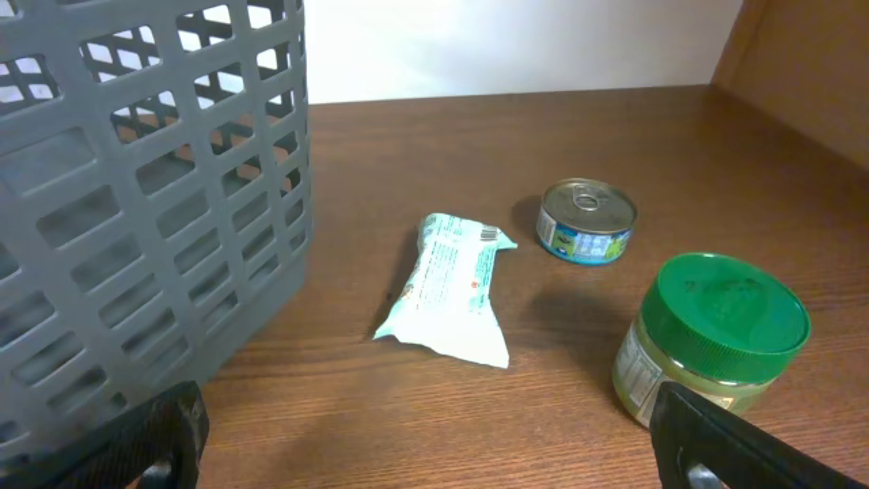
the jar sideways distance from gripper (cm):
right: 13
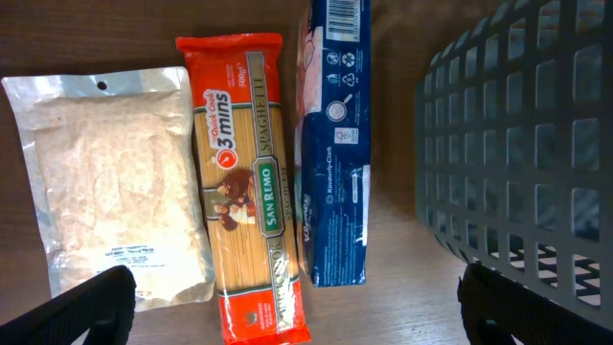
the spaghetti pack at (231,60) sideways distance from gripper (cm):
left: 7
